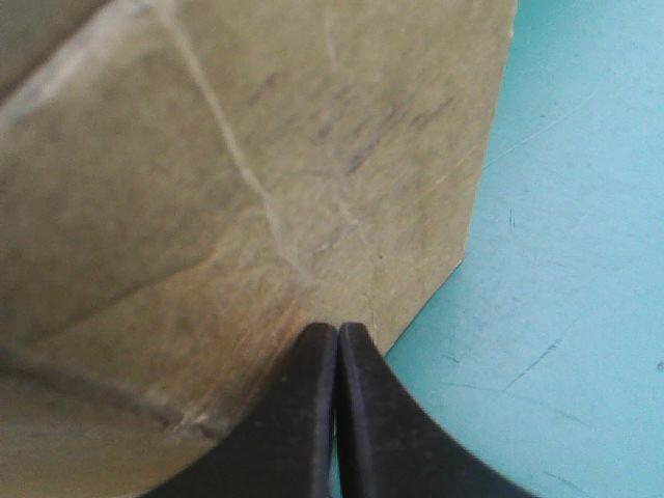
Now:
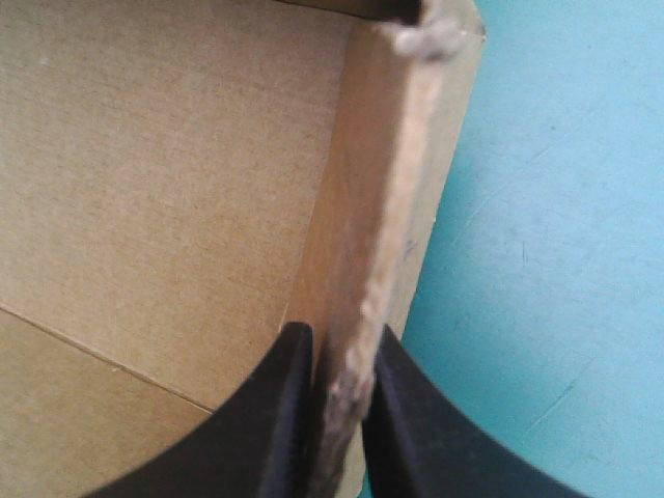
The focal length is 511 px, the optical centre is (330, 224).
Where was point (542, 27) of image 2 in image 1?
[534, 37]
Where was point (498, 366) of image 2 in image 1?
[481, 322]
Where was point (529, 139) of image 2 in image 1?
[520, 123]
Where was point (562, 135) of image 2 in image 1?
[550, 122]
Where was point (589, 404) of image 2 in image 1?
[571, 363]
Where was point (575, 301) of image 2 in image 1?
[559, 265]
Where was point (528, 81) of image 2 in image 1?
[521, 77]
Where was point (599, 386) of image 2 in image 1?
[581, 346]
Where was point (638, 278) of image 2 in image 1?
[620, 247]
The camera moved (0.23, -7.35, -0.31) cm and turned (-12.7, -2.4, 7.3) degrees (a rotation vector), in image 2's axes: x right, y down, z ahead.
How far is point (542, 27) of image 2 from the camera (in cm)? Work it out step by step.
In image 1: (534, 37)
Lens distortion: small
Corrected for the turn = (534, 37) rotated by (12.7, 2.4, -7.3) degrees = (550, -141)
Parallax in y = -141 - 27 = -168 px
Pixels from centre = -141 - 224 = -365 px
Depth = (focal length × move down - pixels from centre × move ahead) / parallax = (511 × (-7.35) - (-365) × (-0.31)) / (-168) = (-3755.85 - 113.15) / (-168) = -3869 / (-168) = 23.0 cm
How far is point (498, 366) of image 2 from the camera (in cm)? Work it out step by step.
In image 1: (481, 322)
Lens distortion: small
Corrected for the turn = (481, 322) rotated by (12.7, 2.4, -7.3) degrees = (506, 187)
Parallax in y = 187 - 366 = -179 px
Pixels from centre = 187 - 224 = -37 px
Depth = (focal length × move down - pixels from centre × move ahead) / parallax = (511 × (-7.35) - (-37) × (-0.31)) / (-179) = (-3755.85 - 11.47) / (-179) = -3767.32 / (-179) = 21.0 cm
